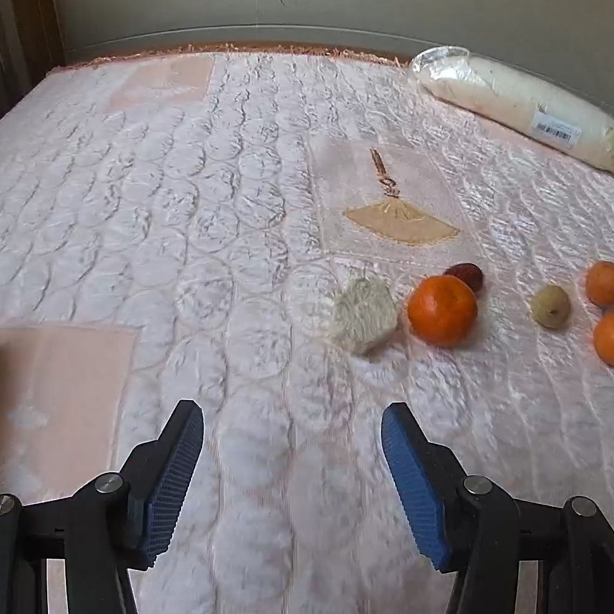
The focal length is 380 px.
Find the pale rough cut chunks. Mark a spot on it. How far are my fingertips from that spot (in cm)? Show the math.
Where the fingertips would meet: pixel (289, 419), depth ≈ 13.1 cm
Pale rough cut chunks: pixel (364, 315), depth ≈ 16.8 cm
Ahead = object depth − fingertip depth = 16.8 − 13.1 = 3.7 cm
Right of the fingertips ≈ 3.3 cm
Down from the fingertips ≈ -3.7 cm
Total distance = √(ahead² + right² + down²) = √(3.7² + 3.3² + (-3.7)²) = 6.2 cm
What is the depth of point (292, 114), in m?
0.301
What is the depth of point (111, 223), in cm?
21.4
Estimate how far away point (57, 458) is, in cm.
13.6
